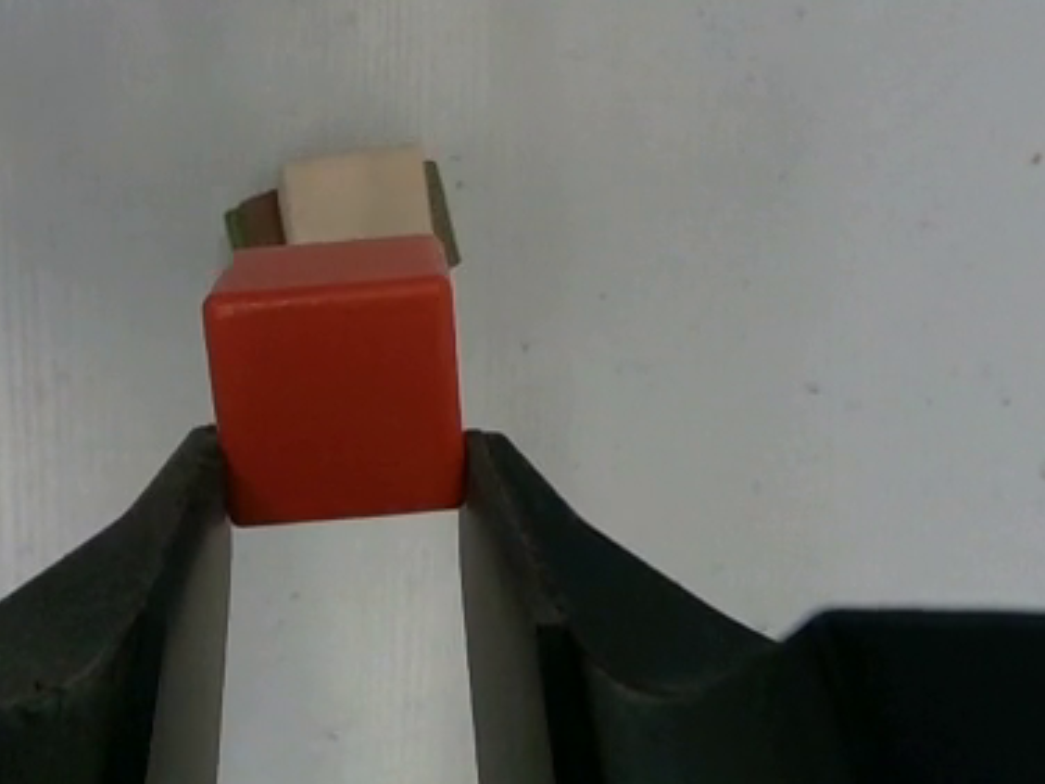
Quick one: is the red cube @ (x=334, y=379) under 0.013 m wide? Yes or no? No.
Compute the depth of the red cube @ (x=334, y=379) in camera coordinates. ~13.4 cm.
